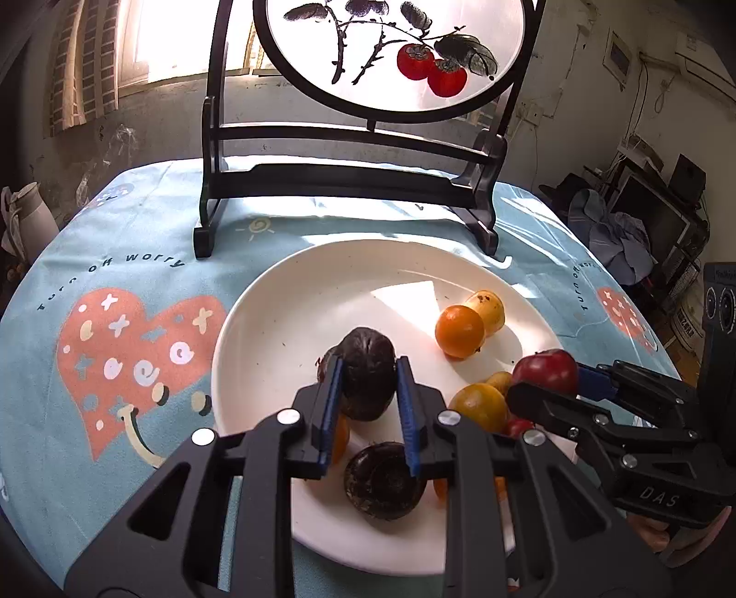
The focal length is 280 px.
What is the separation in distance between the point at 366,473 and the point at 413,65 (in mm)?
343

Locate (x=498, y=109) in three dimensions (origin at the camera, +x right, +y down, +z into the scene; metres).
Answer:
(0.169, -0.236, 0.282)

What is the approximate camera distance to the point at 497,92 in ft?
0.764

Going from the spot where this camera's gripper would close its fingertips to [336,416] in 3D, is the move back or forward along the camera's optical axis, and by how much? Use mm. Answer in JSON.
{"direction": "back", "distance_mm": 42}

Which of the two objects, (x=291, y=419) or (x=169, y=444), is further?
(x=169, y=444)

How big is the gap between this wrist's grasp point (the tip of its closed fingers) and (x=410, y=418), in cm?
5.1

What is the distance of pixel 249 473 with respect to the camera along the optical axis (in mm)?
54

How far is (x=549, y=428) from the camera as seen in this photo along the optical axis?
0.095 m

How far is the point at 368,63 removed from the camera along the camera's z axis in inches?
8.69

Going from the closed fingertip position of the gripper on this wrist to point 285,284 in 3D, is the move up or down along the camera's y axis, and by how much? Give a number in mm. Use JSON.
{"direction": "up", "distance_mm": 40}

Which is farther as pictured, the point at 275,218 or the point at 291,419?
the point at 275,218

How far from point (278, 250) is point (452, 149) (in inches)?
9.37

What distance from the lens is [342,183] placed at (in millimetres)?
310

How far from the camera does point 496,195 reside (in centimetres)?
49.9

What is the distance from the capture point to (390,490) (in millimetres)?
111

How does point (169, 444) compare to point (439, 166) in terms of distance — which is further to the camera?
point (439, 166)

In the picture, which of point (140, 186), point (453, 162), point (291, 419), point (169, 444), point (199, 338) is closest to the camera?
point (291, 419)

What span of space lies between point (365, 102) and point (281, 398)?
28.5 cm

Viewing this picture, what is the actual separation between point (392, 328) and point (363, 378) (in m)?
0.108

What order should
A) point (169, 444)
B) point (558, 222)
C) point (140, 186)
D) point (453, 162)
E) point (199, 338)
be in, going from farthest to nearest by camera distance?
1. point (453, 162)
2. point (558, 222)
3. point (140, 186)
4. point (199, 338)
5. point (169, 444)

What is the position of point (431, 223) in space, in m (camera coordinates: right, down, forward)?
(0.082, -0.090, 0.356)

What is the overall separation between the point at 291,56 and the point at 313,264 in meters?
0.225

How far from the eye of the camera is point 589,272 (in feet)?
1.157

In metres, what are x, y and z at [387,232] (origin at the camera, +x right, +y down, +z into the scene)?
(0.021, -0.069, 0.320)

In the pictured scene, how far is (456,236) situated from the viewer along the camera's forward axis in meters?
0.346

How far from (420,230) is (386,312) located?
0.490 ft

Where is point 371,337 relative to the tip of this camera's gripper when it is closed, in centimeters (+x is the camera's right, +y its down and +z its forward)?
(0.2, -1.5, -0.8)
